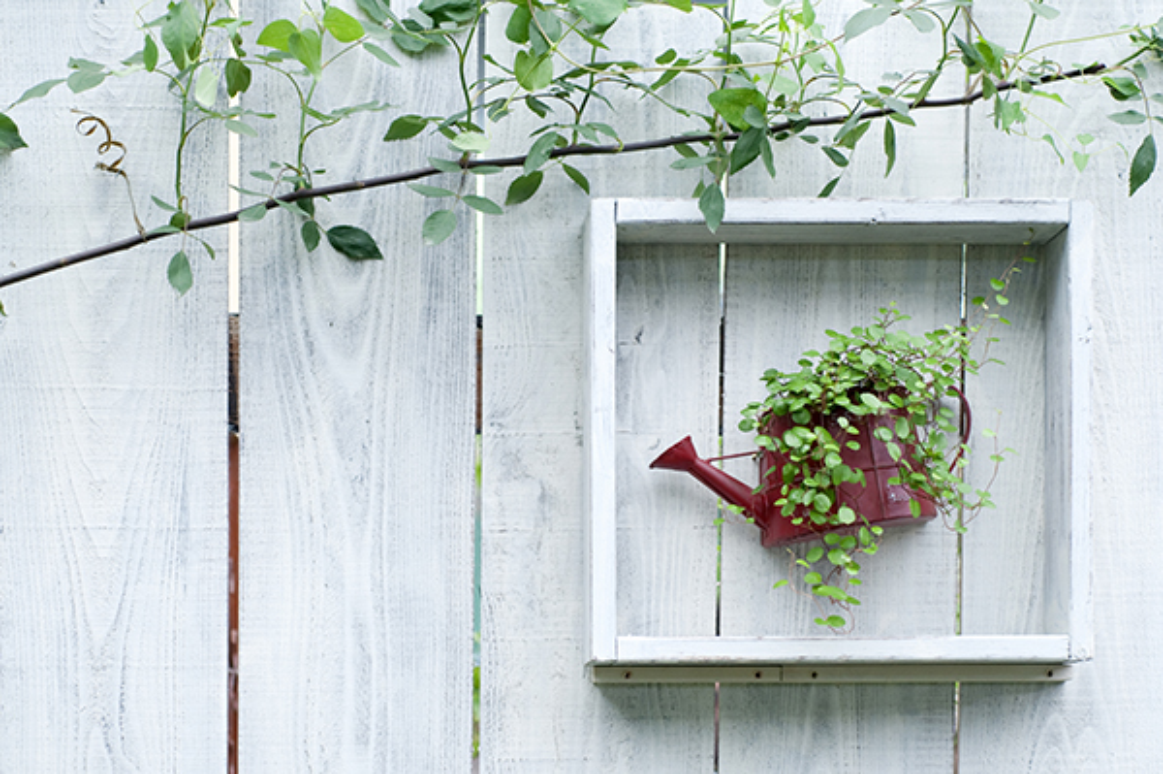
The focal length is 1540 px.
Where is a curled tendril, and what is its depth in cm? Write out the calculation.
Position in the image: (105, 148)
Edge pixels: (78, 111), (144, 235)
Size in the image = √((144 - 78)² + (235 - 111)²) = 140 px
Actual size ≈ 9.0 cm
Distance = focal length · actual size / size in the image = 1540 · 9.0 / 140 = 99.0 cm
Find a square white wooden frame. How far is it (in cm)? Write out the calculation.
Position in the image: (1059, 456)
Edge pixels: (706, 681), (1001, 200)
Size in the image = √((1001 - 706)² + (681 - 200)²) = 564 px
Actual size ≈ 34.3 cm
Distance = focal length · actual size / size in the image = 1540 · 34.3 / 564 = 93.7 cm
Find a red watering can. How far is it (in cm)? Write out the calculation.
Position in the image: (855, 497)
Edge pixels: (650, 466), (968, 435)
Size in the image = √((968 - 650)² + (466 - 435)²) = 320 px
Actual size ≈ 19.1 cm
Distance = focal length · actual size / size in the image = 1540 · 19.1 / 320 = 91.9 cm
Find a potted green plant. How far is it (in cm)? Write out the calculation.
Position in the image: (857, 447)
Edge pixels: (764, 540), (1012, 268)
Size in the image = √((1012 - 764)² + (540 - 268)²) = 368 px
Actual size ≈ 21.9 cm
Distance = focal length · actual size / size in the image = 1540 · 21.9 / 368 = 91.6 cm
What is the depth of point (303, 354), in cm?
98.5
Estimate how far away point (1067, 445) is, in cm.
94.0
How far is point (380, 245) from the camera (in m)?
0.989
